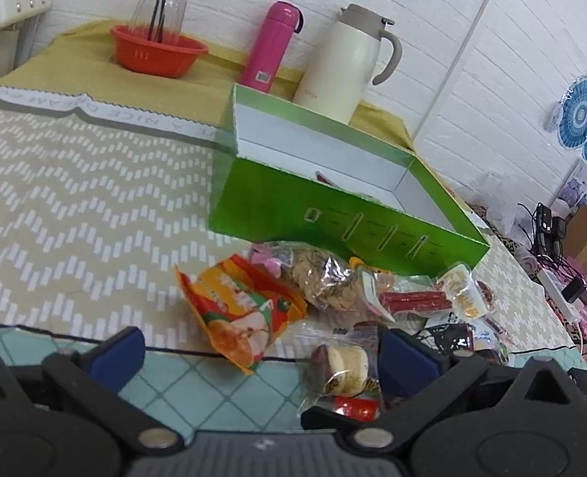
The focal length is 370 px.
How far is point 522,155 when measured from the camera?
3.540 feet

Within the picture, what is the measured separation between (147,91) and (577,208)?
5.821 ft

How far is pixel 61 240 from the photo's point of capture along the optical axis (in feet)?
0.683

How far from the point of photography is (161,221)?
26.9 centimetres

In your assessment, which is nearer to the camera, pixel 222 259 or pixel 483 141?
pixel 222 259

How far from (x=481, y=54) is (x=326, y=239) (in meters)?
0.864

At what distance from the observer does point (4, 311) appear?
0.151 m

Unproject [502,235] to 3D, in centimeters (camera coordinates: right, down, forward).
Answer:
(62.0, -1.0, 96.1)

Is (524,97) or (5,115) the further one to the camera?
(524,97)

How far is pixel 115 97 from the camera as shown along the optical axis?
1.356 ft

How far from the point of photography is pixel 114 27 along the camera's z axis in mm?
518

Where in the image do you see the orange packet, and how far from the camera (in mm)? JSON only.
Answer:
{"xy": [241, 308], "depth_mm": 203}

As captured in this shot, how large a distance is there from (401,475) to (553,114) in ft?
4.535

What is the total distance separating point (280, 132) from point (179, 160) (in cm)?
15.1

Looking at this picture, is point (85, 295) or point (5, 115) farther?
point (5, 115)

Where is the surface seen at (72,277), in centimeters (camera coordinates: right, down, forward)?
(-13.3, 2.4, 19.2)

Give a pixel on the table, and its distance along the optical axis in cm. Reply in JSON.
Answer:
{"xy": [9, 190], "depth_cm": 21.6}

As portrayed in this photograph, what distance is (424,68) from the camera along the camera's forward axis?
0.821m

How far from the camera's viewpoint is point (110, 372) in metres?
0.103
